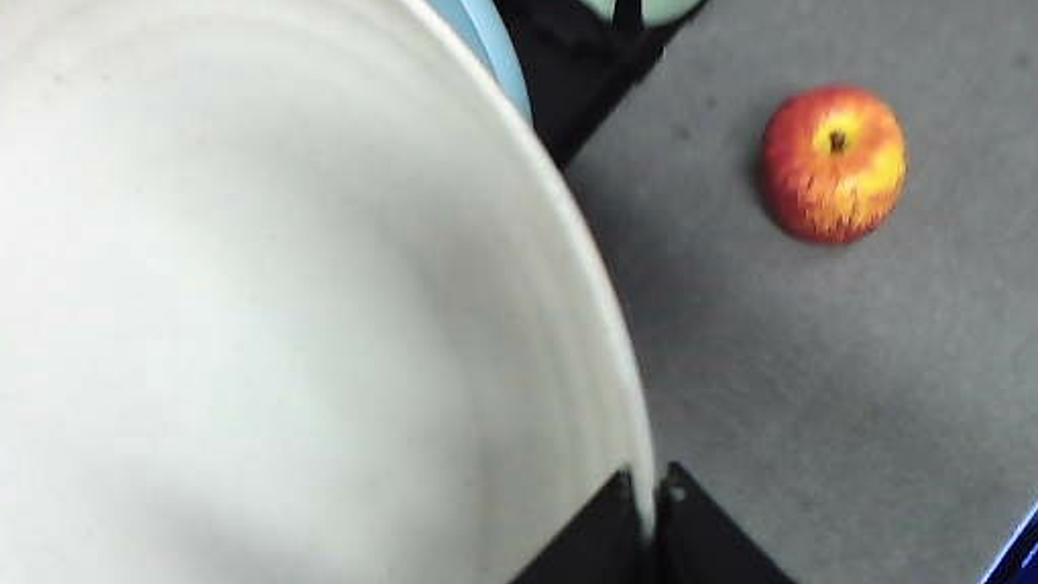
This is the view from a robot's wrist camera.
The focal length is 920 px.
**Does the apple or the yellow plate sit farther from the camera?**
The apple

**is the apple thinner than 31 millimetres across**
No

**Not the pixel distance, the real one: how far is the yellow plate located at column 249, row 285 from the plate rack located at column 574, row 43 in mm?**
379 millimetres

